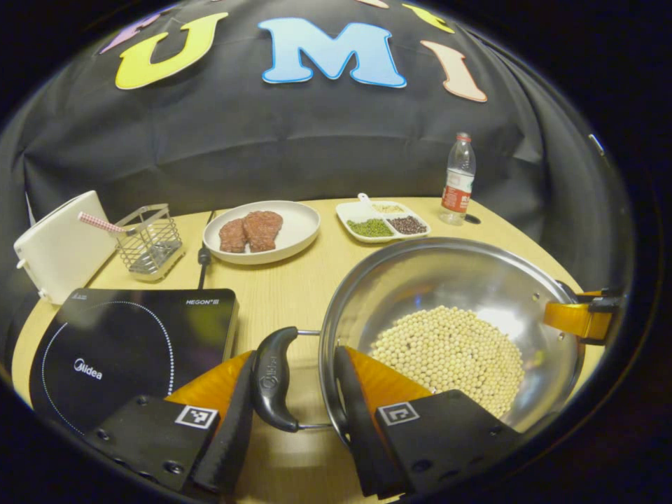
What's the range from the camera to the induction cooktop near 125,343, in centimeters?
Seen from the camera, the induction cooktop near 125,343 lies at a depth of 11.2 centimeters.
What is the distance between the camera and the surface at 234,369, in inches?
From the lens, the surface at 234,369 is about 4.1 inches away.
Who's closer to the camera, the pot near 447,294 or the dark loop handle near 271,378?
Between the pot near 447,294 and the dark loop handle near 271,378, the one more in the foreground is the dark loop handle.
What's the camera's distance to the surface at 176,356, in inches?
From the lens, the surface at 176,356 is about 4.7 inches away.
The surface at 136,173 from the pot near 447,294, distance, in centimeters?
The segment joining the surface at 136,173 and the pot near 447,294 has a length of 70.8 centimeters.
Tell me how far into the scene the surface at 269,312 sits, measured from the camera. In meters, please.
The surface at 269,312 is at a depth of 0.242 meters.
